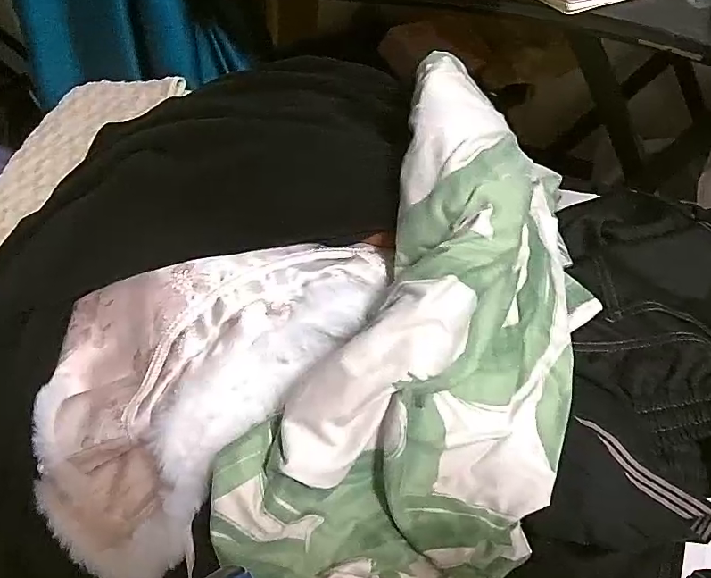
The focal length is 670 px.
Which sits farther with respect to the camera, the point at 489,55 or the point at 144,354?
the point at 489,55

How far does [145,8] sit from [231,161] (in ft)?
1.260

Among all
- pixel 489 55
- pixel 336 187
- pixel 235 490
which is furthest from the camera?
pixel 489 55

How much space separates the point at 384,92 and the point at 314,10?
587mm

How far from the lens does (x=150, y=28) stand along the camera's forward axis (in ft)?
2.583

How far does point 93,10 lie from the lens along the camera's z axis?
747 mm

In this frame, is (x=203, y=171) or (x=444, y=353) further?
(x=203, y=171)

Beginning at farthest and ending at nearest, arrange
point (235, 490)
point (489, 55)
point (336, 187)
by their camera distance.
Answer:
point (489, 55)
point (336, 187)
point (235, 490)

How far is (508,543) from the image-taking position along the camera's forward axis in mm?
448

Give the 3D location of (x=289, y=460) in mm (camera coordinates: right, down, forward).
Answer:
(-42, 103, 397)

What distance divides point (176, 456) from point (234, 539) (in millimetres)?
75

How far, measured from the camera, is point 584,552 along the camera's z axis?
1.480 feet

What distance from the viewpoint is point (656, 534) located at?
0.443 metres

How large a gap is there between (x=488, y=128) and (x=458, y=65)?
102mm

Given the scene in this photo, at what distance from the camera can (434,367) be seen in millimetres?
404

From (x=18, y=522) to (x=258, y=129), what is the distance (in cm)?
39.0

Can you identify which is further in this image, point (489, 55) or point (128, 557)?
point (489, 55)

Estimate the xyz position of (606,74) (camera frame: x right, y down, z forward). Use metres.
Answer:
(0.278, -0.260, 0.710)

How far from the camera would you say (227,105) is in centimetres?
58.0

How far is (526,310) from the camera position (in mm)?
501

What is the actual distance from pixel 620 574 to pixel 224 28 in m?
0.812

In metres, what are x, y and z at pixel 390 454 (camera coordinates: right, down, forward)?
(0.021, 0.105, 0.417)

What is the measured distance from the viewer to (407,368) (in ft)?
1.301
